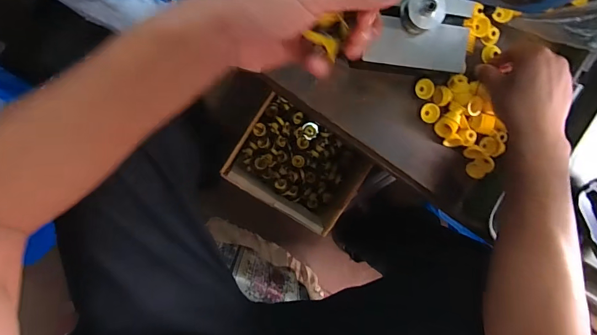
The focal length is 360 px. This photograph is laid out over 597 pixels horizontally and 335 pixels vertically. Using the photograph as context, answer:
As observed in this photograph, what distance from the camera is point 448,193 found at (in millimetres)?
487

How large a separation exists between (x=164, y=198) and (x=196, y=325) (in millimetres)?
146

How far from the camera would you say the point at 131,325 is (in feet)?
1.221

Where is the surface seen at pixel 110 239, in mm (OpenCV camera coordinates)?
(-187, 72, 356)

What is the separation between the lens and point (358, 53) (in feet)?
0.868

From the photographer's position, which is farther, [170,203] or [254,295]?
[254,295]

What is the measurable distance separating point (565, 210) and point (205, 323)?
0.390 m

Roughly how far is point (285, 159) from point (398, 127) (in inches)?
11.85

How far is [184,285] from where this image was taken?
394 mm

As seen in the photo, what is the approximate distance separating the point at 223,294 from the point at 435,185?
30.6cm

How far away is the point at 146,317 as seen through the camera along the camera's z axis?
1.232 ft

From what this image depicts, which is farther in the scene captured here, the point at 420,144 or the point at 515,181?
the point at 420,144

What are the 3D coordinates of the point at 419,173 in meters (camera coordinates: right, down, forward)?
(0.159, 0.008, 0.475)

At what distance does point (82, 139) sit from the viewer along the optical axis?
254 millimetres

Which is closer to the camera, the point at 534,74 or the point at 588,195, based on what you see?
the point at 534,74

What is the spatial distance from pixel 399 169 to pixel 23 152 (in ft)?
1.294

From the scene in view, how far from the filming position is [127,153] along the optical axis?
28.1cm

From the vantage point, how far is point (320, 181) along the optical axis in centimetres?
74.6

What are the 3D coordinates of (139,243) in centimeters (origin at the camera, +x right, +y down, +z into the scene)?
(-16.3, 7.8, 37.0)

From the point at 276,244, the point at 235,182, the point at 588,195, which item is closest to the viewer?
the point at 588,195

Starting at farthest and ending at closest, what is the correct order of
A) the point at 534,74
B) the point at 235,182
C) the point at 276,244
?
1. the point at 276,244
2. the point at 235,182
3. the point at 534,74

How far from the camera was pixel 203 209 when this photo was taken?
0.877 m

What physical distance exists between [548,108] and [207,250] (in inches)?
15.43
